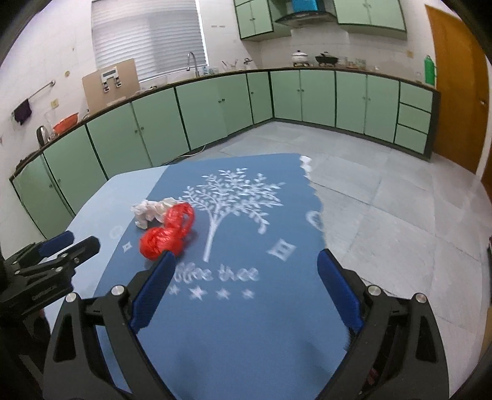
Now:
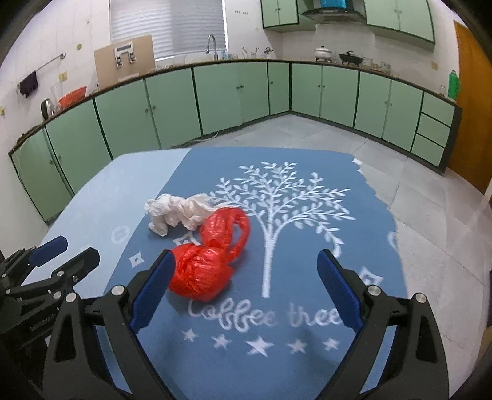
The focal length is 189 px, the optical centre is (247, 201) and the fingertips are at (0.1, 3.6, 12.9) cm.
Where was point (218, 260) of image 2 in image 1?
[172, 235]
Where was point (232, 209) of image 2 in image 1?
[182, 204]
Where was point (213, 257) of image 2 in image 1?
[169, 233]
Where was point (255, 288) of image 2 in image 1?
[198, 255]
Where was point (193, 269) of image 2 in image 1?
[156, 240]
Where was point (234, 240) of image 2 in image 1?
[184, 223]
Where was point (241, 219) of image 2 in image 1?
[188, 210]
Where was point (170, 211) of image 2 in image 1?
[147, 210]
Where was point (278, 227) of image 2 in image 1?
[221, 216]
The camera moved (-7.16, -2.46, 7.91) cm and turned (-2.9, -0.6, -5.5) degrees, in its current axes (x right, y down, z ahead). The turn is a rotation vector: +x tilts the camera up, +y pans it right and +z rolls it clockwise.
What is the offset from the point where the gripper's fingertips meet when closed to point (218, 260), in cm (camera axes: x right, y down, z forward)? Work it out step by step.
In image 1: (172, 235)
Lens distortion: too large to triangulate
Estimated depth ≈ 14.2 cm
Right of the camera ≈ -2.2 cm
Down from the camera ≈ 4.6 cm
Offset = (right, down, depth) - fingertips = (-2.2, 4.6, 14.2) - (0.1, 3.6, 12.9) = (-2.3, 1.0, 1.3) cm
Would closing now pinch that exact spot? maybe
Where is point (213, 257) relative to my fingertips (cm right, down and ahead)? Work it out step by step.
In image 1: (169, 233)
Lens distortion: too large to triangulate
Estimated depth ≈ 14.2 cm
Right of the camera = (x - centre x) * depth / focal length = (213 - 247) * 14.2 / 189 = -2.6 cm
Down from the camera = (y - centre y) * depth / focal length = (257 - 201) * 14.2 / 189 = 4.2 cm
Offset = (right, down, depth) - fingertips = (-2.6, 4.2, 14.2) - (0.1, 3.6, 12.9) = (-2.7, 0.6, 1.3) cm
Would closing now pinch that exact spot? maybe
